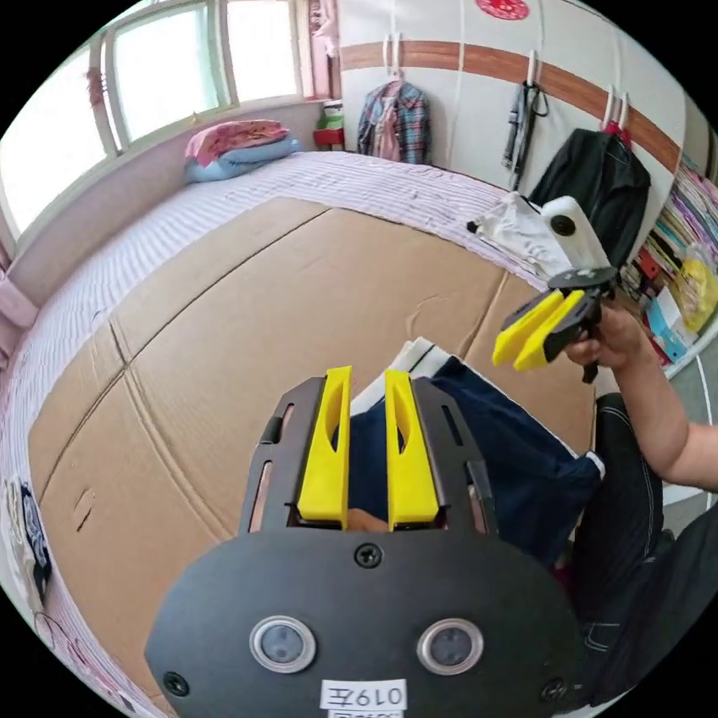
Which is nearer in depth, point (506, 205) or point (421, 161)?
Point (506, 205).
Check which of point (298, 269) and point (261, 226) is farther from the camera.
The more distant is point (261, 226).
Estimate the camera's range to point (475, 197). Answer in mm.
Looks like 837 millimetres.
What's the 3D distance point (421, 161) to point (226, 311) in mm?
Close to 2112 millimetres.
